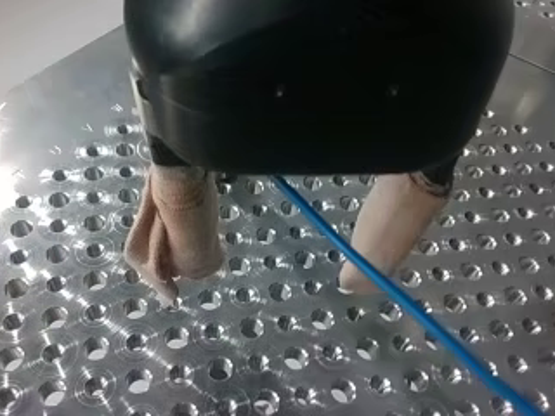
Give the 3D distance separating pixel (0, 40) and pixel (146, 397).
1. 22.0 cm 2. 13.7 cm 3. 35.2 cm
1.

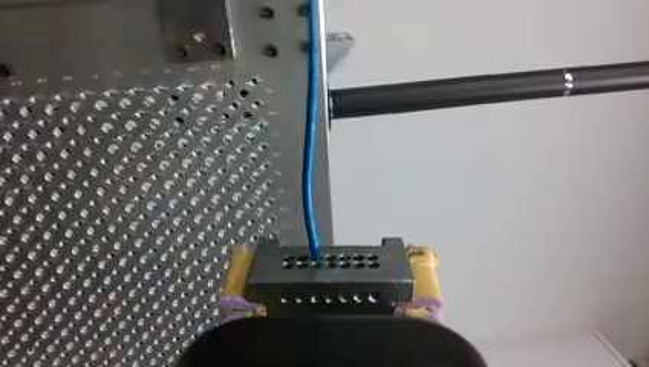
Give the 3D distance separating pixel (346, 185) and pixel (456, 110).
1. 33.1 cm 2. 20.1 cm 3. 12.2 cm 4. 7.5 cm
1.

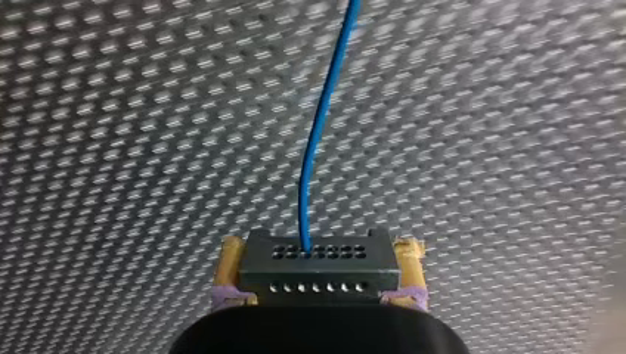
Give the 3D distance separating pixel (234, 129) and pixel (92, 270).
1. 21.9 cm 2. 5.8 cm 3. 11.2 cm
1.

